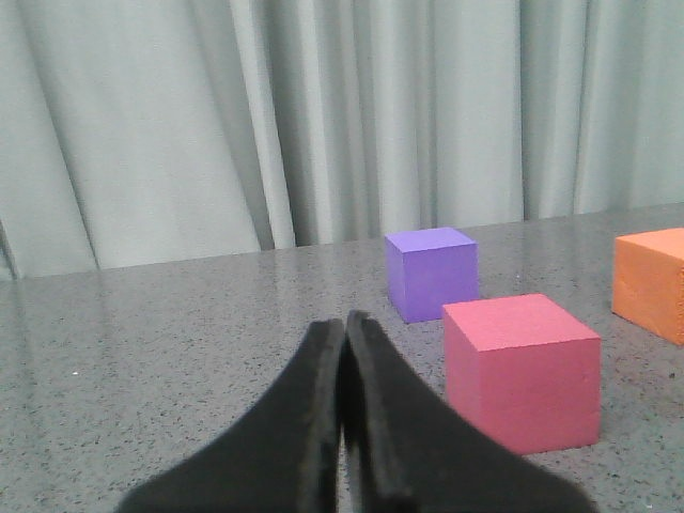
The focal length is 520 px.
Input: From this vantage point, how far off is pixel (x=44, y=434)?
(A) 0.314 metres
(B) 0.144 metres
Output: (A) 0.314 metres
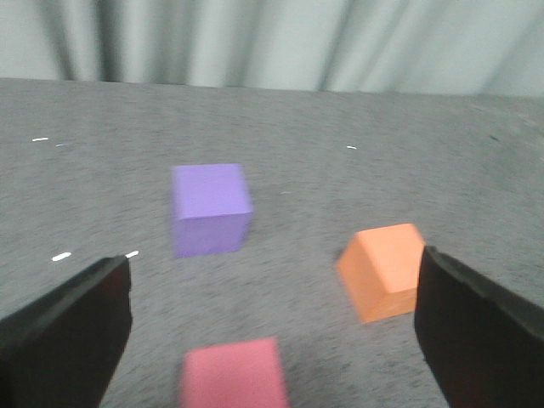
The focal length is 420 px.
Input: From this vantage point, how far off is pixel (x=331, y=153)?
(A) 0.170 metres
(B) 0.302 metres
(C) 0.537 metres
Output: (C) 0.537 metres
